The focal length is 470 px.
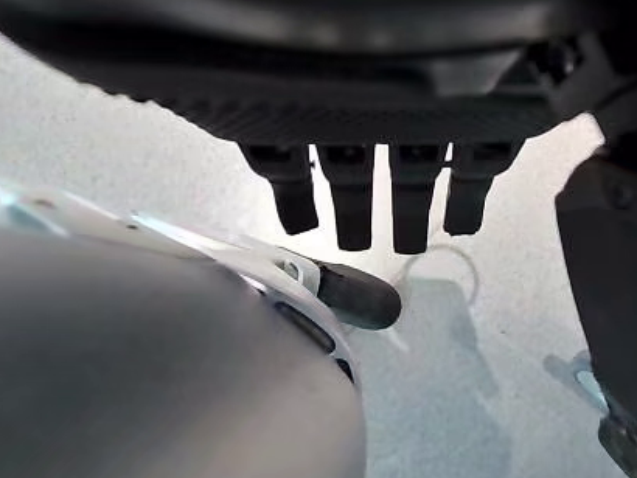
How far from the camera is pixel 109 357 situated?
0.131 metres

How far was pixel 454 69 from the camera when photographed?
55 mm

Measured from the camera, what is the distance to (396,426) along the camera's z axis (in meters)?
0.563

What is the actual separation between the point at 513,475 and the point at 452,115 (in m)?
0.612

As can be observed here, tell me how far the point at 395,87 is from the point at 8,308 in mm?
115

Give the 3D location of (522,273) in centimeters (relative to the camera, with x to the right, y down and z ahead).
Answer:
(25.8, 4.2, 56.6)

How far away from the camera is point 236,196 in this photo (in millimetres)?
614

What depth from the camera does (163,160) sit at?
62.4cm

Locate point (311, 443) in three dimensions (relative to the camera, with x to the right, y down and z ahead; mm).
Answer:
(-2, 63, 142)

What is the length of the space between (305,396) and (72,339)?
6.9 cm

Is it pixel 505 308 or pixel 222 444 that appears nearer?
pixel 222 444

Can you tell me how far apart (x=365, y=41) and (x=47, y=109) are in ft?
2.274

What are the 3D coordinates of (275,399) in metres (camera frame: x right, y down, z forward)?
(-0.013, 0.051, 0.149)

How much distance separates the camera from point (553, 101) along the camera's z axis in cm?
5.9

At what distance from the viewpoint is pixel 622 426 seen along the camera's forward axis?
79 millimetres

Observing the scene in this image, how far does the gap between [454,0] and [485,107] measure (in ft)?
0.064

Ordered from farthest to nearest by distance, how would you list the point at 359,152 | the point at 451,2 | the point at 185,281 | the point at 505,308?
the point at 505,308 → the point at 185,281 → the point at 359,152 → the point at 451,2

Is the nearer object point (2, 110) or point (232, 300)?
point (232, 300)

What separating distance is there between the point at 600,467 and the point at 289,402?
0.573 metres

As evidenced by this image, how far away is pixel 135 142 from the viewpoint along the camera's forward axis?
0.633 m

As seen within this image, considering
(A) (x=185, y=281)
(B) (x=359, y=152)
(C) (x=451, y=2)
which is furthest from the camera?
(A) (x=185, y=281)

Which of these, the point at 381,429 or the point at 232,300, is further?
the point at 381,429

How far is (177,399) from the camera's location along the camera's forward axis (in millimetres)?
131
